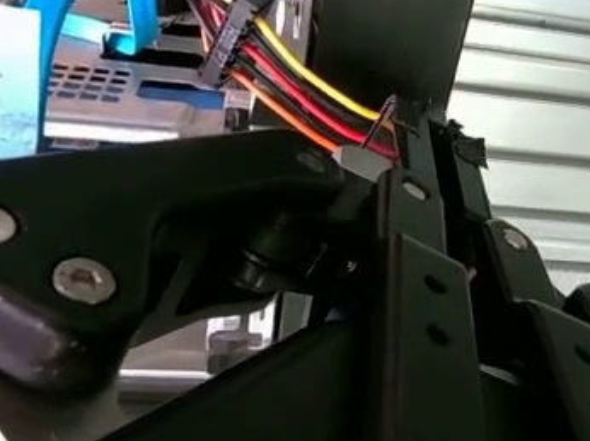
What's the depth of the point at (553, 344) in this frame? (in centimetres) 9.1 cm
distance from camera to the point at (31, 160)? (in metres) 0.086 m
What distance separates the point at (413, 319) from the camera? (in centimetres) 8.3 cm
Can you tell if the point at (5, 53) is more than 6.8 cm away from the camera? yes
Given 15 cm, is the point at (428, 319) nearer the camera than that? yes
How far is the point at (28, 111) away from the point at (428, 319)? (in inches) 3.5 in
